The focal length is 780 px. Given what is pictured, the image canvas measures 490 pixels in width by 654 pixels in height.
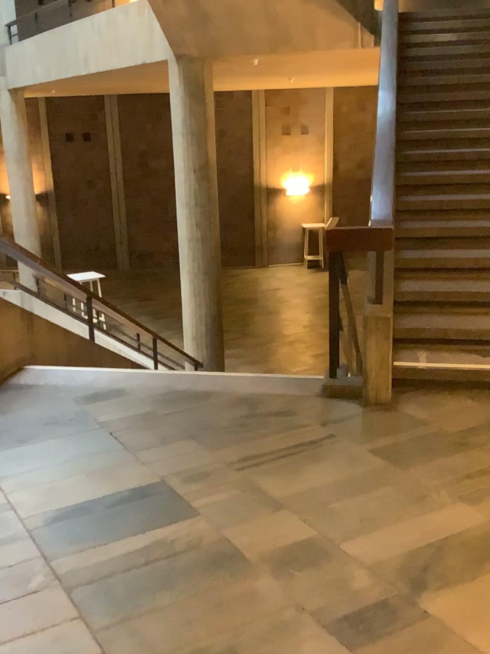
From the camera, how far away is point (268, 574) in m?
2.58

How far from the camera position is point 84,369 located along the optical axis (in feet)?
15.7

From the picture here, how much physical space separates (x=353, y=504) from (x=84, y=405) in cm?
173

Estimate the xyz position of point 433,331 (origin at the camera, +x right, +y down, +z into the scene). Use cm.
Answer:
(112, 3, 467)

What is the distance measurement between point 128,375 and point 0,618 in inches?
92.8

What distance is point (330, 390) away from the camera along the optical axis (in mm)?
4359

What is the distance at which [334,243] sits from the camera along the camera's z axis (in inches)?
154

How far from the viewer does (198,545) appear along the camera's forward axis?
2778 mm

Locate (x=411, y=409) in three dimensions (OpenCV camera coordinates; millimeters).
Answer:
(852, 420, 3998)

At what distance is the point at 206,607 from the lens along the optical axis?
2410 mm

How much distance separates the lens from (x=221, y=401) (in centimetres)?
422

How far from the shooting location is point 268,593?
2.48 m

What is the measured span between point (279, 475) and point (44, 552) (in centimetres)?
104

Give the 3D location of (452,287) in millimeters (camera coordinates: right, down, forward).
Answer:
(1304, -245, 4944)

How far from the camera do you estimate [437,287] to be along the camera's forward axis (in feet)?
16.3
